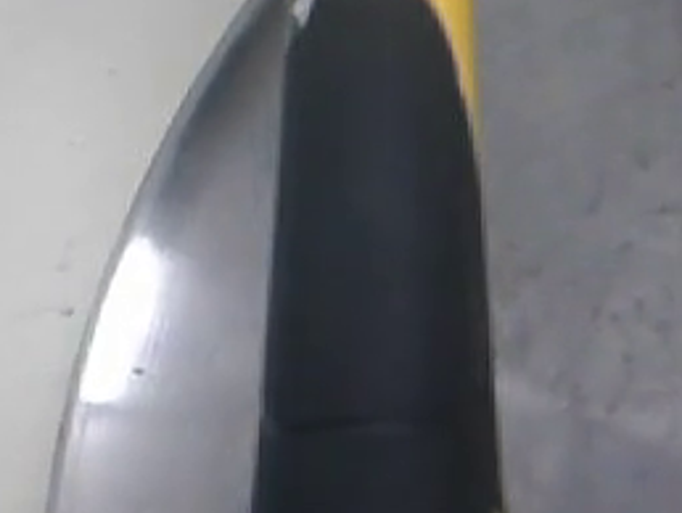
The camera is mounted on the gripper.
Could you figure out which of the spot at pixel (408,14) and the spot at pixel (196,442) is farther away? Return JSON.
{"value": "spot at pixel (196,442)"}
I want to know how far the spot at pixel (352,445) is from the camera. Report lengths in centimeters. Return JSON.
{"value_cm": 10}
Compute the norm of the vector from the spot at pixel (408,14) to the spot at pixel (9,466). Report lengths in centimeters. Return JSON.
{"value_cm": 20}
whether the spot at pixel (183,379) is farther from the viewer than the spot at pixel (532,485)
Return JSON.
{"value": true}
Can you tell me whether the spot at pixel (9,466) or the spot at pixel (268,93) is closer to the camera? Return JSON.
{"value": "spot at pixel (268,93)"}
